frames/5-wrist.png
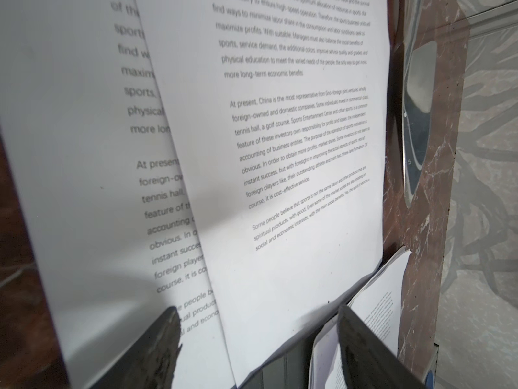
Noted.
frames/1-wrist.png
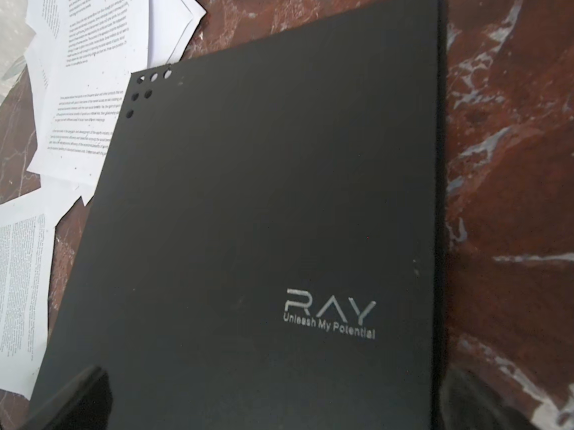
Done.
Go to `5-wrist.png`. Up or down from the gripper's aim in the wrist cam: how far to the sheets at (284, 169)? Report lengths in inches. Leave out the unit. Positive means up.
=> +1.5
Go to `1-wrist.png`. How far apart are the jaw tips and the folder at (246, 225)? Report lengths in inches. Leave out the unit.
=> 3.9
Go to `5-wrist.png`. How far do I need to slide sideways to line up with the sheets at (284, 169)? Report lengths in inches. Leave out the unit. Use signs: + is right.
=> +0.7
